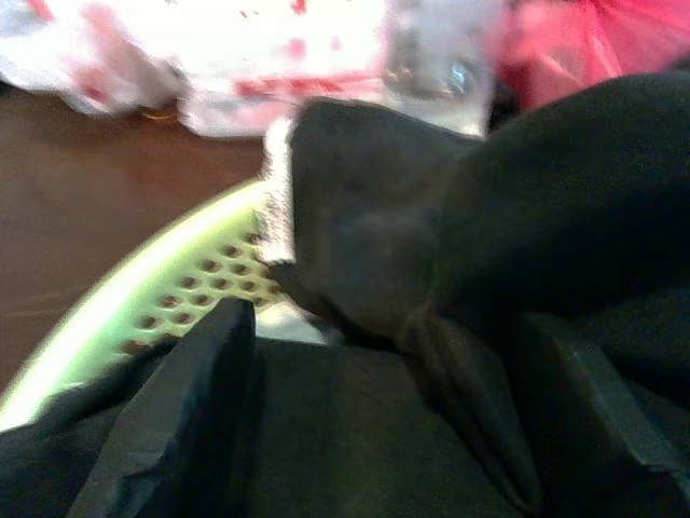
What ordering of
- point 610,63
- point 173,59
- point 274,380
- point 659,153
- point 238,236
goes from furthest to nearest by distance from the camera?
point 173,59 → point 610,63 → point 238,236 → point 274,380 → point 659,153

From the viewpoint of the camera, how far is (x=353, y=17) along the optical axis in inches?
12.80

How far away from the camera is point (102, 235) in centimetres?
33.8

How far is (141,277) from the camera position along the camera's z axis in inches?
6.39

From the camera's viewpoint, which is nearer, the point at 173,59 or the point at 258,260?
the point at 258,260

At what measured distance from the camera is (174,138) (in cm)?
41.3

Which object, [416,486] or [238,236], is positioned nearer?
[416,486]

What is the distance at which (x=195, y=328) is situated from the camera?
0.087 meters

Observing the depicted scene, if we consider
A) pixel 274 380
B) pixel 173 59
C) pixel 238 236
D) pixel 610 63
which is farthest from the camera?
pixel 173 59

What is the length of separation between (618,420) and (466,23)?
0.826ft

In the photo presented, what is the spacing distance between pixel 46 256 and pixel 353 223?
0.272 meters

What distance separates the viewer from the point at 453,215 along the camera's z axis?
10.7cm

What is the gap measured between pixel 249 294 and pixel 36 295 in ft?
0.679

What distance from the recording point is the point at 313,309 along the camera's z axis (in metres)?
0.168

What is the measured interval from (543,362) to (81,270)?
1.061 feet

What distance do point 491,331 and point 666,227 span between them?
3.9 centimetres

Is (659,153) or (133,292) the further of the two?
(133,292)

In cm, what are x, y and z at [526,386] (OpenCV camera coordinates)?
(3.6, 2.5, 8.8)

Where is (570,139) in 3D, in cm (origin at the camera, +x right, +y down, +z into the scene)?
(4.3, -2.3, 8.6)

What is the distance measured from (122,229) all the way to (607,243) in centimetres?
33.9

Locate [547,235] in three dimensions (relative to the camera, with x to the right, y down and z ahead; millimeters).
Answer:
(39, -4, 86)

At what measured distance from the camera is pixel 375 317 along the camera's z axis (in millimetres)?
142

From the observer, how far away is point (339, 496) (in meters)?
0.086
